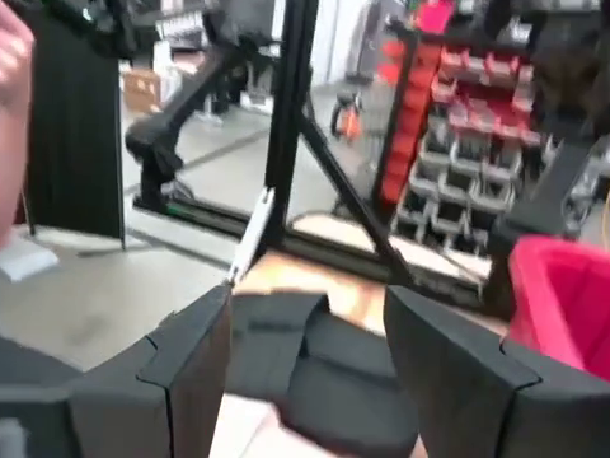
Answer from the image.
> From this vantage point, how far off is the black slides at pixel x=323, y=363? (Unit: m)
Roughly 0.445 m.
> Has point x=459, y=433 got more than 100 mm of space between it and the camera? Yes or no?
No.
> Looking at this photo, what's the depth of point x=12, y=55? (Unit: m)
Point x=12, y=55 sits about 0.447 m away.
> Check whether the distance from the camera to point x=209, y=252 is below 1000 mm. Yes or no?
No.
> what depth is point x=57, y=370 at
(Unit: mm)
Point x=57, y=370 sits about 568 mm away.
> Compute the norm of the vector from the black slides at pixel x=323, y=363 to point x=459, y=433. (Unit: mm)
About 386 mm.
